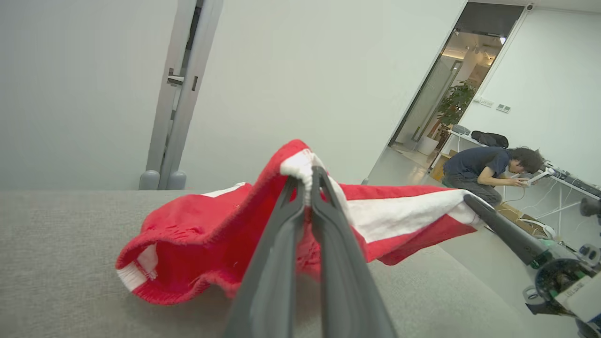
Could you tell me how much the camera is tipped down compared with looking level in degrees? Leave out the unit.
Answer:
18
